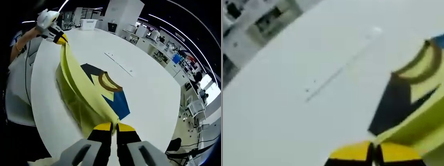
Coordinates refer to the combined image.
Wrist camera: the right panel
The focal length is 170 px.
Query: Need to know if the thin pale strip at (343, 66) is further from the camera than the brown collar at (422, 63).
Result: Yes
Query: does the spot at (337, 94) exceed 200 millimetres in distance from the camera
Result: Yes
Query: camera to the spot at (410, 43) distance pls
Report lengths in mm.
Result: About 371 millimetres
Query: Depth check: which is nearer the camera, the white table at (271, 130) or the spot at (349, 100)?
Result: The spot at (349, 100)
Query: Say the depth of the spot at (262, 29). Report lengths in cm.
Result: About 405.8 centimetres
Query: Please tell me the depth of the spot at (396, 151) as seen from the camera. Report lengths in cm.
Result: About 9.1 centimetres
